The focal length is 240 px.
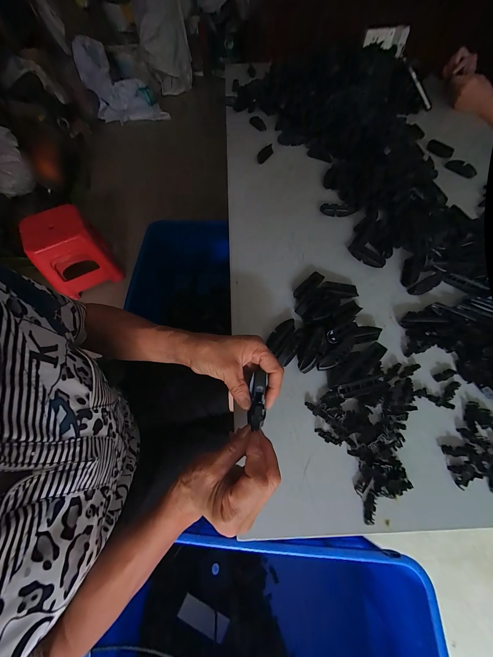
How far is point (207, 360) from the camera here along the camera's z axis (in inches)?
10.55

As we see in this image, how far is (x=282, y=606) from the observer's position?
0.67 meters

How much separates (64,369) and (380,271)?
50.1 centimetres

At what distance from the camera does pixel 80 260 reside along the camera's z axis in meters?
1.00

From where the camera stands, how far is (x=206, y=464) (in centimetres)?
23.9

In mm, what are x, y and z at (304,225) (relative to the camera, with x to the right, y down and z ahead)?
(124, -223, 511)

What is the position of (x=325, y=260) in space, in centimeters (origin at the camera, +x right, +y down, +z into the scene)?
(15.5, -13.6, 47.2)

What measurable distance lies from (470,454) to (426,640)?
0.42 m

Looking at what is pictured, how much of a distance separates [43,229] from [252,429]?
1.22 metres

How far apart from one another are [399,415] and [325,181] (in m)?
0.53

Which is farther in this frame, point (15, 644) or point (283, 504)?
point (283, 504)

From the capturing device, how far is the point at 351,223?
0.52 m

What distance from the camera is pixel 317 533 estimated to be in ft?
0.94

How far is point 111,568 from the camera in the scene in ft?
0.84

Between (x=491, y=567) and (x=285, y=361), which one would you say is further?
(x=491, y=567)

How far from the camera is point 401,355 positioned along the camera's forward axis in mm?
382

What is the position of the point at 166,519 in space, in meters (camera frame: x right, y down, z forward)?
(-0.083, 0.197, 0.254)

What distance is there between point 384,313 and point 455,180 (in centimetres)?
47.0

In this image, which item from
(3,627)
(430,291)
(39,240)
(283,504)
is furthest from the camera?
(39,240)

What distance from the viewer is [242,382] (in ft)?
0.92

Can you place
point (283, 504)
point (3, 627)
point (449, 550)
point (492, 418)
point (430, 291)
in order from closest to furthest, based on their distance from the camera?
point (3, 627), point (283, 504), point (492, 418), point (430, 291), point (449, 550)

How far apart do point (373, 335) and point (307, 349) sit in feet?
0.39

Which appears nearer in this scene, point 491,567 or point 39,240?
point 491,567
